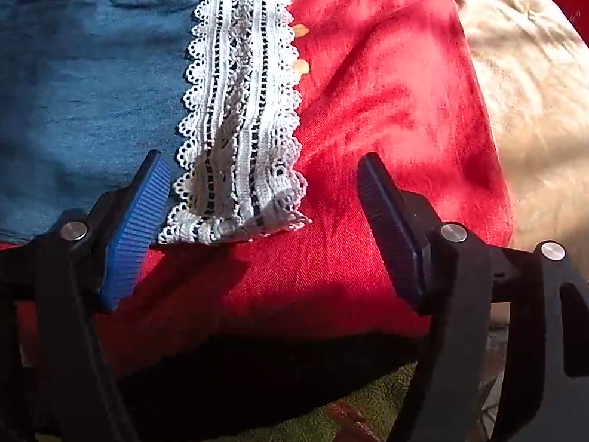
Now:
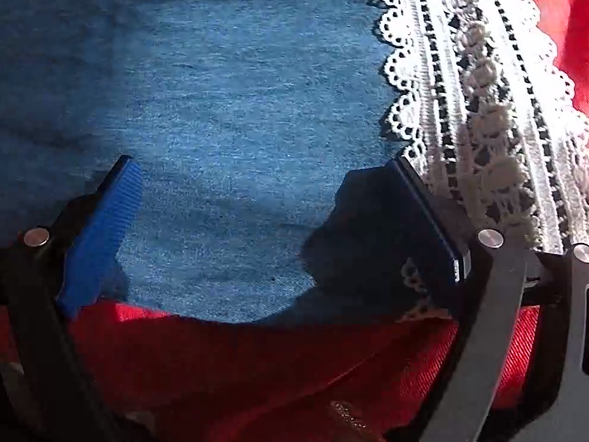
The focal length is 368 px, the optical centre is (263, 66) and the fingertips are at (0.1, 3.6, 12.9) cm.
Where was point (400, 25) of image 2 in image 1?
[199, 71]
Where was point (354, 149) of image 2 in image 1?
[157, 144]
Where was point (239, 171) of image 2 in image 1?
[89, 157]
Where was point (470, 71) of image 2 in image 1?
[230, 96]
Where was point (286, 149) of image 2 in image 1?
[119, 146]
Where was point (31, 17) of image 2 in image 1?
out of view
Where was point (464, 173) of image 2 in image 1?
[214, 154]
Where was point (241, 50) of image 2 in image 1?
[106, 91]
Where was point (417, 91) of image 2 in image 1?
[200, 109]
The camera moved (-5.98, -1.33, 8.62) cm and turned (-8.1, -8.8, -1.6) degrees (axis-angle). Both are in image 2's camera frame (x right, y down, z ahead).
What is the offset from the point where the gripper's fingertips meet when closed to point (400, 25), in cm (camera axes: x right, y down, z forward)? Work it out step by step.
In image 1: (199, 71)
Lens distortion: small
Without the rotation = (199, 71) rotated by (8.1, 8.8, 1.6) degrees = (257, 18)
Shift in x = 257 - 400 = -143 px
Pixels from centre = 257 - 263 = -6 px
Depth = (focal length · move right - pixels from centre · move ahead) / shift = (368 · (-5.98) - (-6) · 8.62) / (-143) = (-2200.64 - (-51.72)) / (-143) = -2148.92 / (-143) = 15.0 cm
Right of the camera ≈ 5.9 cm
Down from the camera ≈ -1.8 cm
From the fingertips = (right, down, depth) - fingertips = (5.9, -1.8, 15.0) - (0.1, 3.6, 12.9) = (5.8, -5.4, 2.1) cm
Would the fingertips close on that exact spot? no
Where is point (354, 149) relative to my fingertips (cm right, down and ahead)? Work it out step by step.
In image 1: (157, 144)
Lens distortion: small
Without the rotation = (157, 144) rotated by (8.1, 8.8, 1.6) degrees = (216, 87)
Shift in x = 216 - 354 = -138 px
Pixels from centre = 216 - 263 = -47 px
Depth = (focal length · move right - pixels from centre · move ahead) / shift = (368 · (-5.98) - (-47) · 8.62) / (-138) = (-2200.64 - (-405.14)) / (-138) = -1795.5 / (-138) = 13.0 cm
Right of the camera ≈ 3.4 cm
Down from the camera ≈ 3.1 cm
From the fingertips = (right, down, depth) - fingertips = (3.4, 3.1, 13.0) - (0.1, 3.6, 12.9) = (3.3, -0.5, 0.1) cm
Would the fingertips close on that exact spot? maybe
